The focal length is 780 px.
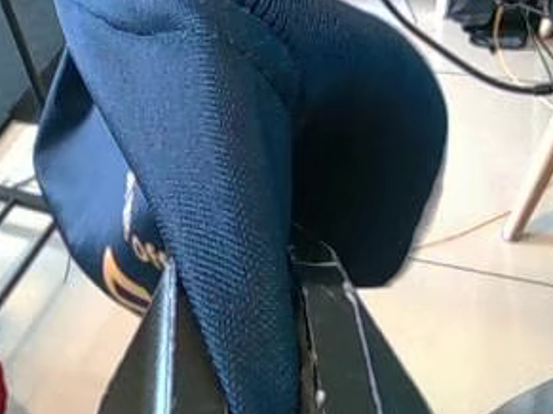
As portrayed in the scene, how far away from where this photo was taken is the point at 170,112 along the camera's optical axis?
0.299 feet

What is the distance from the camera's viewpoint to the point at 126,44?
105 millimetres

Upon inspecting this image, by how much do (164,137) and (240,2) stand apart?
0.02 m

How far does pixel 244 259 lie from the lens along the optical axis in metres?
0.08

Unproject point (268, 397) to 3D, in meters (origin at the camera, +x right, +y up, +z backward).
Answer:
(-0.001, -0.017, -0.071)

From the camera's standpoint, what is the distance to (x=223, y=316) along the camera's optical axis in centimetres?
7.4

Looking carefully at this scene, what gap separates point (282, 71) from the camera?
9.5 cm

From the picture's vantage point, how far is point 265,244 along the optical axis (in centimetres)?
7.8

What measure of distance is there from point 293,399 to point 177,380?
0.01m

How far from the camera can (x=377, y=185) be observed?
0.12 meters

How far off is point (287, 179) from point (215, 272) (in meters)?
0.02

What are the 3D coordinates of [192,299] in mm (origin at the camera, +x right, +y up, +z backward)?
(-8, -9, -77)

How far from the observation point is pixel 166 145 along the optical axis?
0.09 m

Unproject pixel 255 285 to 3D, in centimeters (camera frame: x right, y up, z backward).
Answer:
(-0.2, -0.7, -7.5)

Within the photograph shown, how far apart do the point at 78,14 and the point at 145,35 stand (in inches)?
0.82

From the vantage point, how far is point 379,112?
0.367 ft
